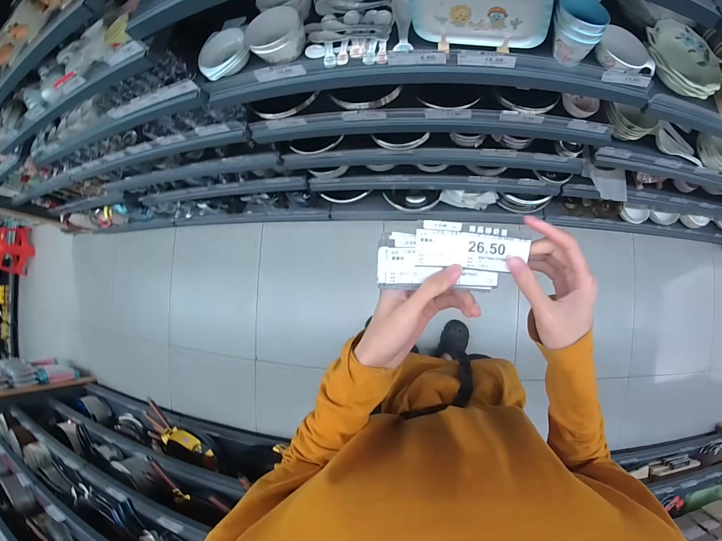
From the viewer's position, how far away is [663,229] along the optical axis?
111.8 cm

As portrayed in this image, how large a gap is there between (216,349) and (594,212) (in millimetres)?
1919

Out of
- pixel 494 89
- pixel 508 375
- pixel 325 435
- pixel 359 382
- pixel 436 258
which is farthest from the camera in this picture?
pixel 494 89

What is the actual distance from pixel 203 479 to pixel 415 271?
1448mm

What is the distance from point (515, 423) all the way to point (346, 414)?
19.1 centimetres

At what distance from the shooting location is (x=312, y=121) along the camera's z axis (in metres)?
0.771

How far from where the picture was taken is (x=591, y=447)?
11.87 inches

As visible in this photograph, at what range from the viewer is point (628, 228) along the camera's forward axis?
117.5 centimetres

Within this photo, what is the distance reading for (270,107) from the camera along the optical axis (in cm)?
77.6

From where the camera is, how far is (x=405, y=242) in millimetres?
289

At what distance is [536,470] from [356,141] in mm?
874

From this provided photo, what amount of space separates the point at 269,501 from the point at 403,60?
647 millimetres

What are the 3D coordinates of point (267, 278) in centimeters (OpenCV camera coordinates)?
(-45.2, 3.5, 165.8)

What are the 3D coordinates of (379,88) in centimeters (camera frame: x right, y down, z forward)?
(3.6, -40.3, 69.8)

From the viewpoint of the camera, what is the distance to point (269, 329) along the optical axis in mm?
1622

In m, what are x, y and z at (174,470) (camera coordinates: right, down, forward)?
(-0.825, 0.850, 1.173)

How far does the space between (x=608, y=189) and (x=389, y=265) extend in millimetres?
1041

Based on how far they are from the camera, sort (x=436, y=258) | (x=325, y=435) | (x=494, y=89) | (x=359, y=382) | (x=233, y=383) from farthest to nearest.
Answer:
(x=233, y=383)
(x=494, y=89)
(x=325, y=435)
(x=359, y=382)
(x=436, y=258)

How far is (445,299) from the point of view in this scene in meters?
0.329

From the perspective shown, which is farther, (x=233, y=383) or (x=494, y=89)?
(x=233, y=383)

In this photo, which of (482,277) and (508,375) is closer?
(482,277)

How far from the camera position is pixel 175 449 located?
141.4cm
